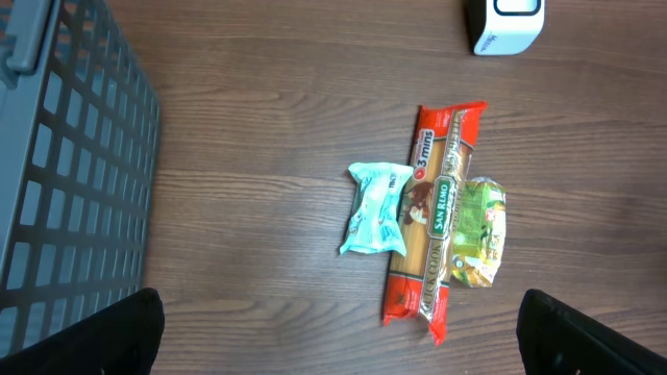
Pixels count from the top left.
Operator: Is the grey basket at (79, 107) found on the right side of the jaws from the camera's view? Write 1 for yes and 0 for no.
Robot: 0
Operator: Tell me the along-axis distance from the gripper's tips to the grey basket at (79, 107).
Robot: 184 millimeters.
